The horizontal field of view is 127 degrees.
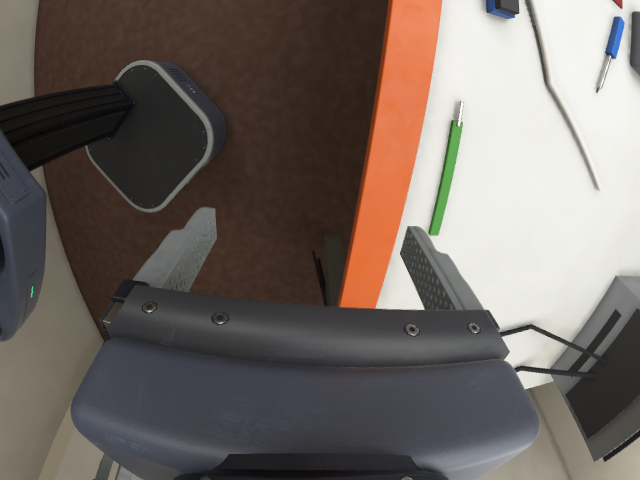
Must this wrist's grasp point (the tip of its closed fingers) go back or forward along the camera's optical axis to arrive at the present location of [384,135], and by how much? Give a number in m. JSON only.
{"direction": "forward", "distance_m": 0.154}

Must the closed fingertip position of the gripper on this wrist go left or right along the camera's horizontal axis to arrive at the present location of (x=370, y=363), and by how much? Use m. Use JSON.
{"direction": "right", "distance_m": 0.017}

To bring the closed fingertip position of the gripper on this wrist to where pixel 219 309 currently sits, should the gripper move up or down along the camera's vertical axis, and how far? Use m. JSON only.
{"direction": "down", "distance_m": 0.023}

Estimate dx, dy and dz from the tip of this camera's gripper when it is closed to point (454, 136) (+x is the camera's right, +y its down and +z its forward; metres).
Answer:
(0.180, -0.130, 0.166)

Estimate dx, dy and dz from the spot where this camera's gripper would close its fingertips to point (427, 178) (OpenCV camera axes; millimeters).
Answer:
(152, -79, 204)

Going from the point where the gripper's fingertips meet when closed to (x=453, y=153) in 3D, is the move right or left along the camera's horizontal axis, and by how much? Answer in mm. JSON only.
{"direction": "right", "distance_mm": 182}

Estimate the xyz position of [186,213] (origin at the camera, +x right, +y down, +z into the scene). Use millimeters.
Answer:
(-627, -124, 1251)

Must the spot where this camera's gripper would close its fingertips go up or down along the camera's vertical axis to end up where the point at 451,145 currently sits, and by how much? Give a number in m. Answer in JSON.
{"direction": "up", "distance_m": 0.119}

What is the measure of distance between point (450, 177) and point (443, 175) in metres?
0.011

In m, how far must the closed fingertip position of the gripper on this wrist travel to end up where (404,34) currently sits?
0.263

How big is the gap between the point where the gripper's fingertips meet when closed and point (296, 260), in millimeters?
1238

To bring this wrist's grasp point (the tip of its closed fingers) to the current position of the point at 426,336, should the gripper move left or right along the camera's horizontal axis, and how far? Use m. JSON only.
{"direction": "right", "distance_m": 0.034}

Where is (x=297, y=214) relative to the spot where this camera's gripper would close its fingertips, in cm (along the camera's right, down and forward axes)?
(-9.5, -10.8, 110.6)

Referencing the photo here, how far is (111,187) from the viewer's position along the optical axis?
45.70 inches

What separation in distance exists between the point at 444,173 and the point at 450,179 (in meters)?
0.013

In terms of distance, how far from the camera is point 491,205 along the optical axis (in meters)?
0.388

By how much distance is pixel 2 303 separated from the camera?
9.94 inches

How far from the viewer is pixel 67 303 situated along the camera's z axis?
1360 mm

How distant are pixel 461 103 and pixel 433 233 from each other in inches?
7.47

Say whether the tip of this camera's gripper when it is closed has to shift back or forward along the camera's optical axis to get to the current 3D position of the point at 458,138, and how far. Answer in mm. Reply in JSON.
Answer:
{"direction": "forward", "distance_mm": 167}
